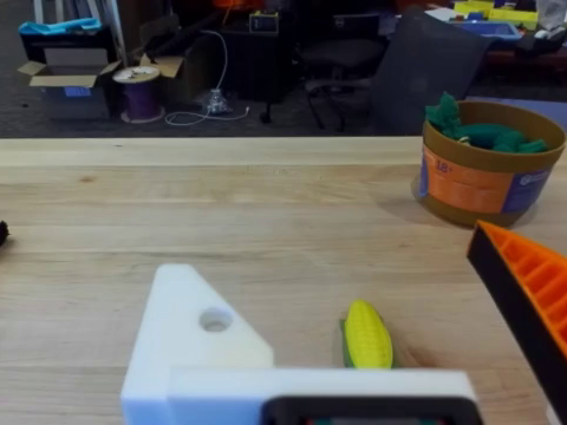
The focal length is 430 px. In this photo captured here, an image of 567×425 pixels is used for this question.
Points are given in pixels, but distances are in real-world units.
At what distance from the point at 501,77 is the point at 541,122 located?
168.1 cm

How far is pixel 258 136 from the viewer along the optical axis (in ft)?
8.70

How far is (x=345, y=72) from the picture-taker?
2586mm

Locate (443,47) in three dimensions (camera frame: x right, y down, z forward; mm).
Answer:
(461, -475, 1263)

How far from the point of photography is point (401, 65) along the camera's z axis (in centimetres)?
144.8

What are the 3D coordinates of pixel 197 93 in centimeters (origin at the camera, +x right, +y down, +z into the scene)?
(-61.9, -85.5, 309.1)

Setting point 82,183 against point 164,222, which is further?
point 82,183

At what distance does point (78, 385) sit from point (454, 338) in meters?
0.30

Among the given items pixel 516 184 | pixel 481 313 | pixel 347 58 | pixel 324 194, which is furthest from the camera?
pixel 347 58

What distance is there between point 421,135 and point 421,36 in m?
0.33

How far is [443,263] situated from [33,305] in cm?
39.2

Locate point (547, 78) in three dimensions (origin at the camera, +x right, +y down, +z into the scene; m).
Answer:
(1.356, -0.689, 2.264)

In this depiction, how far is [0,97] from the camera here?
10.478ft

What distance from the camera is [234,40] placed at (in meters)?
2.83

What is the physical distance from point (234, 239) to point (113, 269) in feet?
0.41

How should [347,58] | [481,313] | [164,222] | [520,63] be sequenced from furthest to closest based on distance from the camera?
[347,58]
[520,63]
[164,222]
[481,313]

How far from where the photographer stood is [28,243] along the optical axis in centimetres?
45.5

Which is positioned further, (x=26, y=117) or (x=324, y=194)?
(x=26, y=117)

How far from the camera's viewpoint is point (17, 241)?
45.7 centimetres

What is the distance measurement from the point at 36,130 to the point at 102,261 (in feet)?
9.11

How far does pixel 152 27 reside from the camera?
309.8cm

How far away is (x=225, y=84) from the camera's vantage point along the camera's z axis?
10.001ft

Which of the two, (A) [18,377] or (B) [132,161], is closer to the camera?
(A) [18,377]
